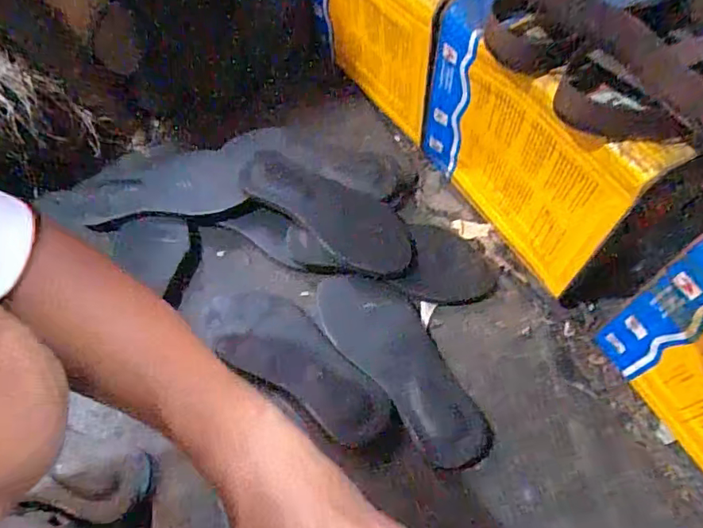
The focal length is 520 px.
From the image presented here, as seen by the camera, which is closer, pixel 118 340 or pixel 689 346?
pixel 118 340

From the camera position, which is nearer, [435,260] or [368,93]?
[435,260]

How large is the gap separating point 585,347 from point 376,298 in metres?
0.227

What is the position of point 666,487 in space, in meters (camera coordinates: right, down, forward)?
(0.301, 0.215, 0.517)

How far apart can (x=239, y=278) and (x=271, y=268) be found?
4.0 centimetres

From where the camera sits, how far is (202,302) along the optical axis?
23.87 inches

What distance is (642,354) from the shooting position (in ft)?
1.650

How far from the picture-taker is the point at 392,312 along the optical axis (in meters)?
0.598

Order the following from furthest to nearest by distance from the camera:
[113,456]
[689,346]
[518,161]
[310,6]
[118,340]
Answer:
[310,6]
[518,161]
[113,456]
[689,346]
[118,340]

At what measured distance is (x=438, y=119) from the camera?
2.019 ft

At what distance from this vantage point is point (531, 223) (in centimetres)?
57.1

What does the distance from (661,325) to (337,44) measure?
51.9cm

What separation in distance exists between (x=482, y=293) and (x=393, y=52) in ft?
1.043

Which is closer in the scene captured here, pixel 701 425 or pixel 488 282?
pixel 701 425

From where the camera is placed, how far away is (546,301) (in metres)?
0.596

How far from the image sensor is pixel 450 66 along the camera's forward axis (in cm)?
54.0

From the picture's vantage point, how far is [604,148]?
0.424 m

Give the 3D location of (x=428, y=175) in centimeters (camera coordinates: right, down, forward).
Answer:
(10.0, -11.6, 68.8)

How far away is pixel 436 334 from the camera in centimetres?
58.4

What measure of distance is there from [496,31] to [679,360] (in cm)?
32.6

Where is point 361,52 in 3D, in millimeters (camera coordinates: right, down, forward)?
(12, -284, 697)

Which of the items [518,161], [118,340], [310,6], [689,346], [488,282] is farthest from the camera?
[310,6]

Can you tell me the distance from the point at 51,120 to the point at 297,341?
0.424m
